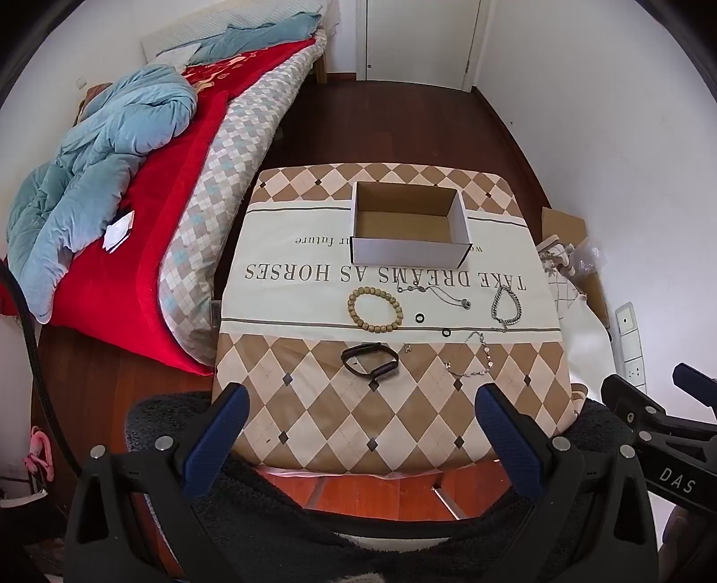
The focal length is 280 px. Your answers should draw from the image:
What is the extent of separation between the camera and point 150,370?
2.642 ft

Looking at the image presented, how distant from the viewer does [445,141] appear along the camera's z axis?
1303 mm

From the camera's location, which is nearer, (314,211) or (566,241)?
(314,211)

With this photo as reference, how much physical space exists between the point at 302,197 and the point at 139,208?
1.258 feet

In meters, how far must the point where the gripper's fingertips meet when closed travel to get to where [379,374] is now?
0.243

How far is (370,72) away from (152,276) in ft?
7.204

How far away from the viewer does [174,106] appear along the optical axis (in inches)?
18.21

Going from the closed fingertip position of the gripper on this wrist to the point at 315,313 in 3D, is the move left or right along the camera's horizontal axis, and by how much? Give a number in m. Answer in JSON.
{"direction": "left", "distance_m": 0.068}

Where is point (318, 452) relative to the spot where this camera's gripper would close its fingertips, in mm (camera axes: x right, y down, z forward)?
(-57, 163, 196)

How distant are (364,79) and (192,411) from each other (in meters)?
2.381

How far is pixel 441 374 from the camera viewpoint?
14.60 inches

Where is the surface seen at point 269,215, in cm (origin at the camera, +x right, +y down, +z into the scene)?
(-17.3, -17.0, 48.6)

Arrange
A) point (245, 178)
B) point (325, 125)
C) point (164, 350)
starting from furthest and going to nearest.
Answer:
point (325, 125)
point (245, 178)
point (164, 350)

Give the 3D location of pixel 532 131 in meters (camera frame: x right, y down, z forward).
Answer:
(0.919, -0.926, 1.045)

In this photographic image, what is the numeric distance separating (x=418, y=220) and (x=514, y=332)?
0.259m

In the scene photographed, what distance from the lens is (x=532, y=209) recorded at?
111.5cm

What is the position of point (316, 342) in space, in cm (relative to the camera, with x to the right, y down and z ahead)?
(-6.3, 5.5, 38.8)

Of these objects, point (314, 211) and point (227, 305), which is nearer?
point (227, 305)

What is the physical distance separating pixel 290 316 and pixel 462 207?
0.322 m

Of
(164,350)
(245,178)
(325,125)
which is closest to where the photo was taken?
(164,350)

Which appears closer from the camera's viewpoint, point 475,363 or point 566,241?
point 475,363

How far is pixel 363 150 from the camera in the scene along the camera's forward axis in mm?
1243

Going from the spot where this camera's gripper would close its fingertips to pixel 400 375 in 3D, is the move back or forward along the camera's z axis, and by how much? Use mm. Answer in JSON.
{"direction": "forward", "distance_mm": 240}

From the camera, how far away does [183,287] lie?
42.0 cm

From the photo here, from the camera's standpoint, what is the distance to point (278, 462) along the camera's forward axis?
319mm

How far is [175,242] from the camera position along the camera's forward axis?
42.8 cm

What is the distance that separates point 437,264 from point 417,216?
0.374 feet
